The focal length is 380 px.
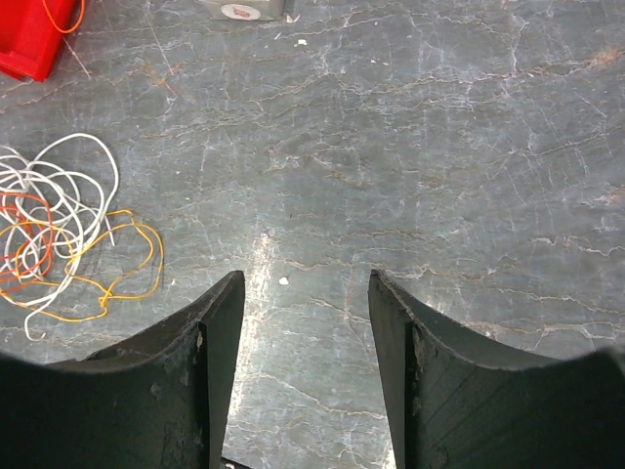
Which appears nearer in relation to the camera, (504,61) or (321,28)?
(504,61)

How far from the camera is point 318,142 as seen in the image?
1.028ft

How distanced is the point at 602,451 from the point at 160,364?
63 mm

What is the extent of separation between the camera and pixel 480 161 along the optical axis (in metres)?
0.287

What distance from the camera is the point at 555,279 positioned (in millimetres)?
269

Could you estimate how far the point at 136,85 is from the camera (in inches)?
13.95

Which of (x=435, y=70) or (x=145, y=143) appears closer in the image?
(x=435, y=70)

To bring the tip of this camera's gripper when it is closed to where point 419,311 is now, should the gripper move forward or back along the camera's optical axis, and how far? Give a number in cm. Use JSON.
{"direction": "back", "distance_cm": 4.7}

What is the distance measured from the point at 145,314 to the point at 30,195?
169 millimetres

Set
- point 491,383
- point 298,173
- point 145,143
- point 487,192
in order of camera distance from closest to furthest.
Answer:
point 491,383
point 487,192
point 298,173
point 145,143

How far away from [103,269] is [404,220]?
0.880 feet

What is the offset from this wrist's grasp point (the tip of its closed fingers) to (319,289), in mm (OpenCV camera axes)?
(9, 25, 153)

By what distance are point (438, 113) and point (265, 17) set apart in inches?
6.73

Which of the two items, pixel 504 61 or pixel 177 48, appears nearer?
pixel 504 61

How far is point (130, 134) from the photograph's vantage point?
35.1 centimetres

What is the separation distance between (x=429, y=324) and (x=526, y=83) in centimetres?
27.1

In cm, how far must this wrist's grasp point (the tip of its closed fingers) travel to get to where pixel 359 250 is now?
15.5

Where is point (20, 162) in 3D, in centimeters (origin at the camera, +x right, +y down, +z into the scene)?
(-28.8, -7.2, 37.3)

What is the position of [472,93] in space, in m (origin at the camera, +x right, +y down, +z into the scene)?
(0.124, -0.109, 0.292)

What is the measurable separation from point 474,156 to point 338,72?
12.9 cm

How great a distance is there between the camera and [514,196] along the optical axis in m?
0.280

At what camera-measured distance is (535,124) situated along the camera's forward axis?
0.281 meters

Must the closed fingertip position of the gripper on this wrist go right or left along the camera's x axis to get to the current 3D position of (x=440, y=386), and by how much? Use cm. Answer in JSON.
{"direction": "right", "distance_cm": 2.6}

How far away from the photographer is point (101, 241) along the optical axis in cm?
34.6

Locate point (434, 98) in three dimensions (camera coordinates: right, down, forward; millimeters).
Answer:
(97, -107, 298)

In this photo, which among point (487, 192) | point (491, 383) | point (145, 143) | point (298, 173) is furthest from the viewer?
point (145, 143)

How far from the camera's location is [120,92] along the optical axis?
357 millimetres
